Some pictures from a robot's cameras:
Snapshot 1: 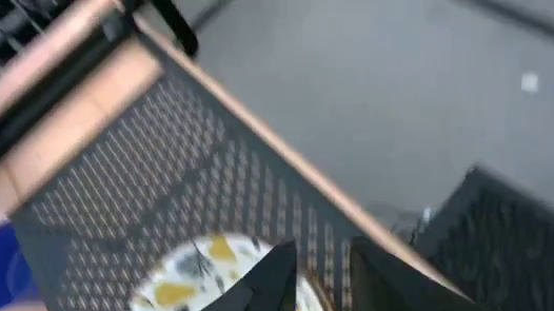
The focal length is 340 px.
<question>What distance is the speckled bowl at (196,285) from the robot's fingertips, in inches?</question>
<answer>My estimate: 6.1 inches.</answer>
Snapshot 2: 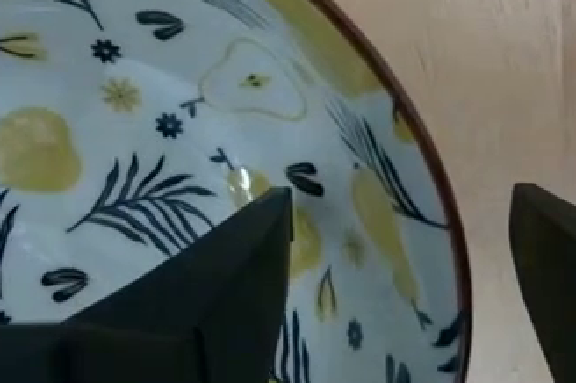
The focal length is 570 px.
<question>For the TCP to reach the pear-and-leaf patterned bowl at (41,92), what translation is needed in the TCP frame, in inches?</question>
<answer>It needs 2.8 inches to the left, 0.7 inches up and 0.6 inches forward.</answer>
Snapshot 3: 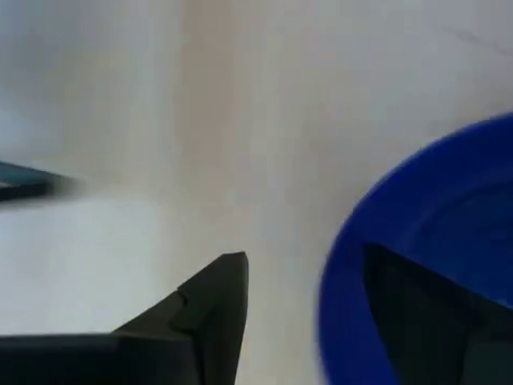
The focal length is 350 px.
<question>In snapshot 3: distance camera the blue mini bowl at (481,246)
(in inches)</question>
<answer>Close to 4.6 inches.</answer>
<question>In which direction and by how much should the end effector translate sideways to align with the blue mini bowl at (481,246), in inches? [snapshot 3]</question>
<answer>Close to 2.4 inches to the right.</answer>
